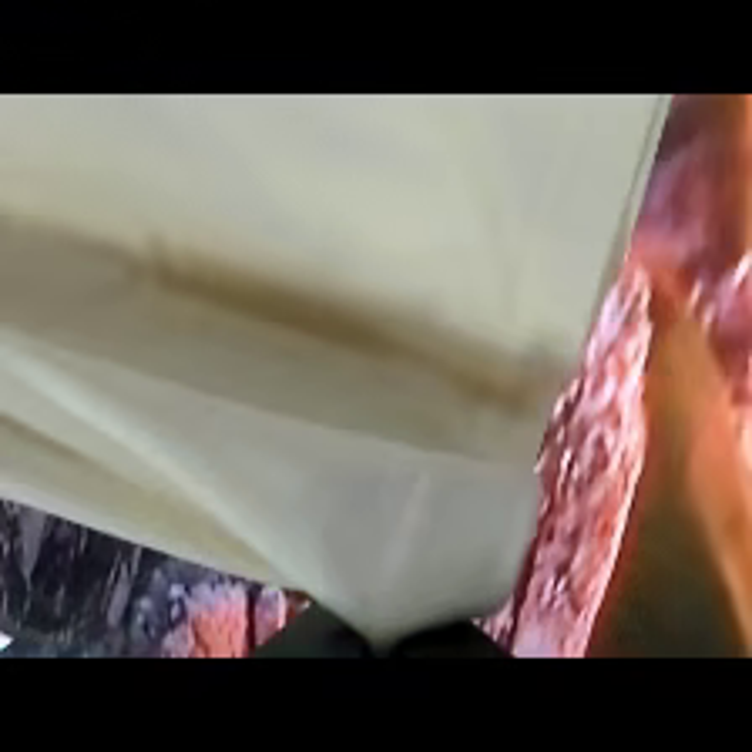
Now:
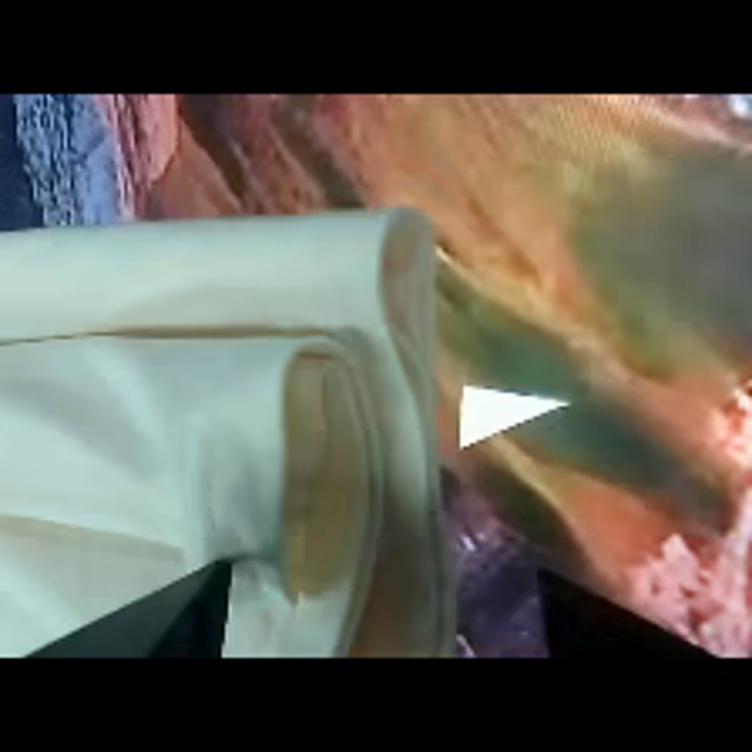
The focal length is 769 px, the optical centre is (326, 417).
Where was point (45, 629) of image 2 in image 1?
[183, 127]
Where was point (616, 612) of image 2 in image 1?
on the gripper
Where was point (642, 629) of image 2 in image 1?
on the gripper
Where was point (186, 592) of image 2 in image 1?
on the gripper
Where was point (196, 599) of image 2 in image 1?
on the gripper
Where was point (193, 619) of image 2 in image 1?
on the gripper
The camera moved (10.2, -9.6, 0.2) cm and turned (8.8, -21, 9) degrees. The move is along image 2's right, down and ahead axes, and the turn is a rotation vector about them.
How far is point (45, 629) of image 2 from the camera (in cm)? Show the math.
Same point in image 1: (183, 127)
Lens distortion: small
Corrected for the turn = (183, 127) rotated by (-8.8, 21, -9) degrees = (435, 261)
Shift in x = 435 − 45 = 390 px
Pixels from centre = 435 − 326 = 109 px
Depth = (focal length × move right − pixels from centre × move ahead) / shift = (769 × 10.2 − 109 × 0.2) / 390 = (7843.8 − 21.8) / 390 = 7822 / 390 = 20.1 cm
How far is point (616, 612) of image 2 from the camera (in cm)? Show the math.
Same point in image 1: it moves with the camera, so can't triangulate
Estimated depth ≈ 13.5 cm
